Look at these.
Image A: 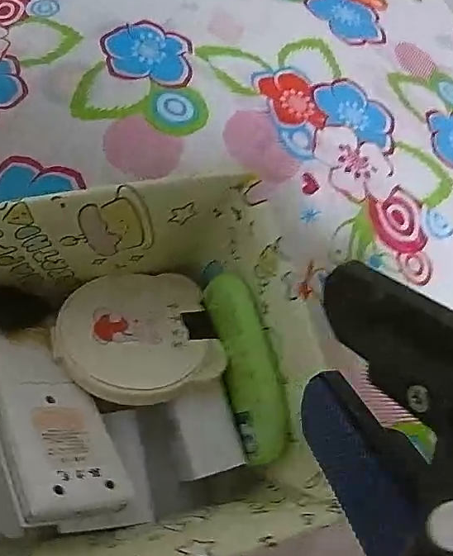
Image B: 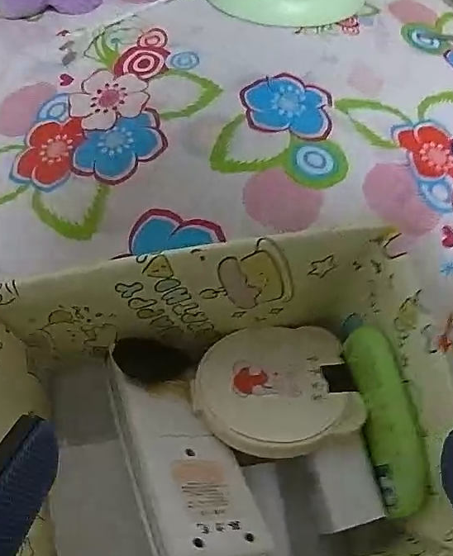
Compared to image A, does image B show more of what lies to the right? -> no
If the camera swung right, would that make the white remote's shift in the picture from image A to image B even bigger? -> no
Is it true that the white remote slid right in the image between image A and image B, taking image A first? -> yes
